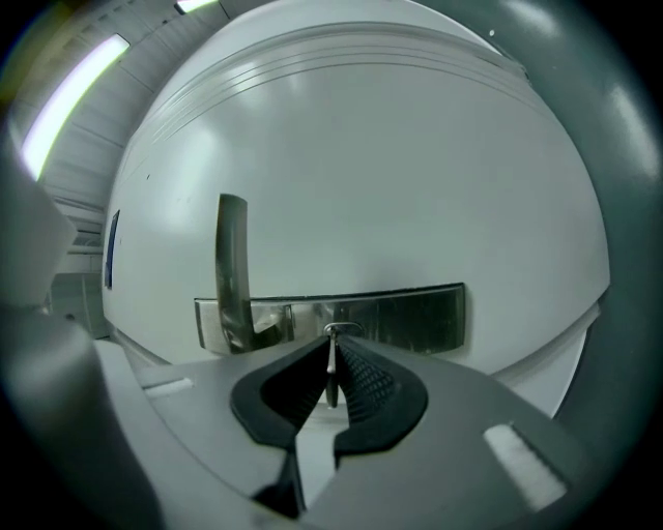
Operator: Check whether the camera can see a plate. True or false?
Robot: true
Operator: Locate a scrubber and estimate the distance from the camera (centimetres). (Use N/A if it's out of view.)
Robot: N/A
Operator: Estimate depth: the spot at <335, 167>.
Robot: 17.6 cm
